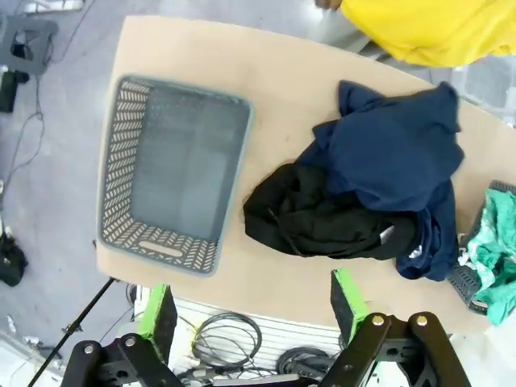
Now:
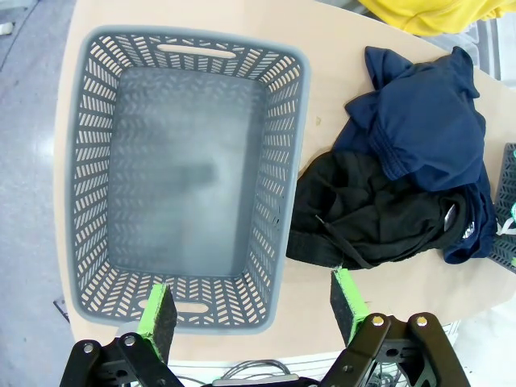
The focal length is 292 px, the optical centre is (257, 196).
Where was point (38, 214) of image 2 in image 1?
[93, 165]
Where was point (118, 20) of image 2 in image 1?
[150, 49]
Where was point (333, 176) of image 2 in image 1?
[292, 182]
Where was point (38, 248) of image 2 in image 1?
[88, 194]
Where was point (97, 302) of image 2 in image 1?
[113, 237]
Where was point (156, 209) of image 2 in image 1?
[164, 184]
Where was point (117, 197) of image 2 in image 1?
[140, 172]
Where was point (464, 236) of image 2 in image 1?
[410, 256]
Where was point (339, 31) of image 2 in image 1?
[317, 66]
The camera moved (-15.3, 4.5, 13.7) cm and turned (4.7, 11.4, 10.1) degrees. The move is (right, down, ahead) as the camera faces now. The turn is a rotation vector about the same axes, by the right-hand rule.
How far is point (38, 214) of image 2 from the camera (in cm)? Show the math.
Same point in image 1: (93, 165)
Lens distortion: too large to triangulate
Depth by eye ≈ 112.9 cm
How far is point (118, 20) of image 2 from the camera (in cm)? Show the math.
Same point in image 1: (150, 49)
Lens distortion: too large to triangulate
Depth by eye ≈ 31.7 cm
